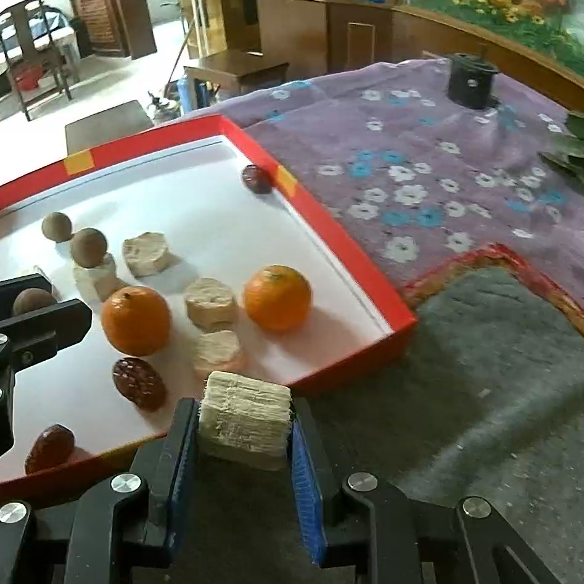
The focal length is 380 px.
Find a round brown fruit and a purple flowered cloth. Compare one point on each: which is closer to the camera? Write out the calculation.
Round brown fruit: at (137, 381), depth ≈ 16.9 cm
Purple flowered cloth: at (425, 177), depth ≈ 28.1 cm
Depths: 16.9 < 28.1
Answer: round brown fruit
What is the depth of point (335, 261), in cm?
22.0
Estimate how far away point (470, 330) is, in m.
0.19
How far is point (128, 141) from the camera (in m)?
0.30
